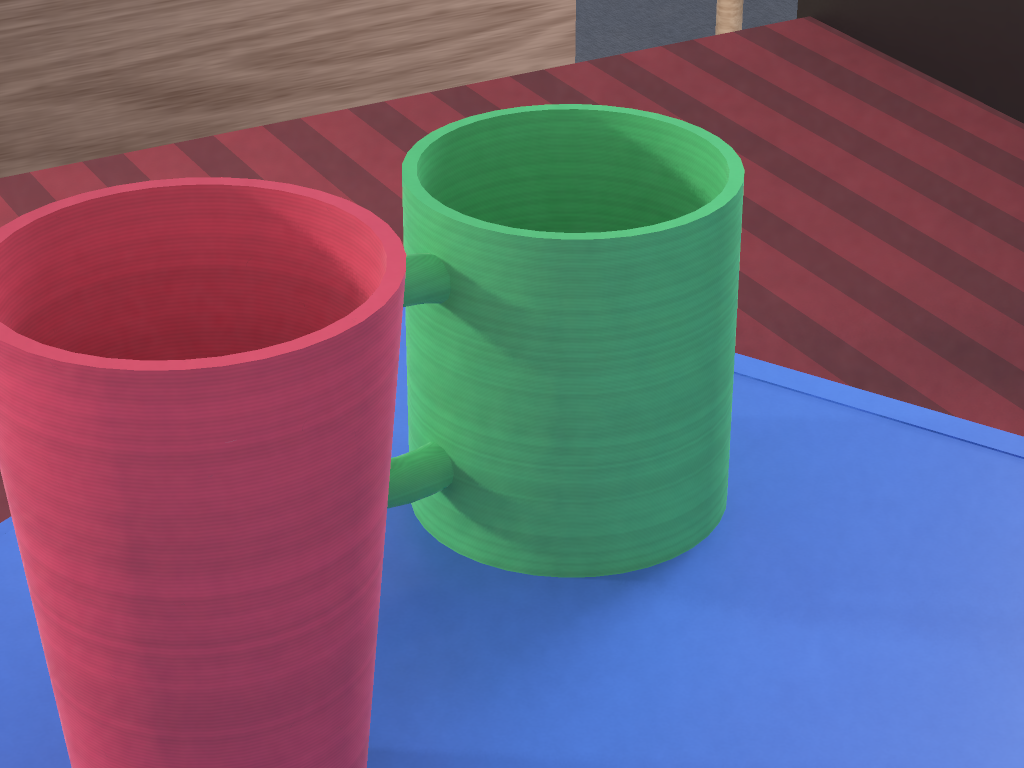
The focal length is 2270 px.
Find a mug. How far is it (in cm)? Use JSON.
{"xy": [569, 336], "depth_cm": 44.0}
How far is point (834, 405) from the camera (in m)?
0.531
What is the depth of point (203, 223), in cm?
37.6
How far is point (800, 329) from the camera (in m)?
0.917
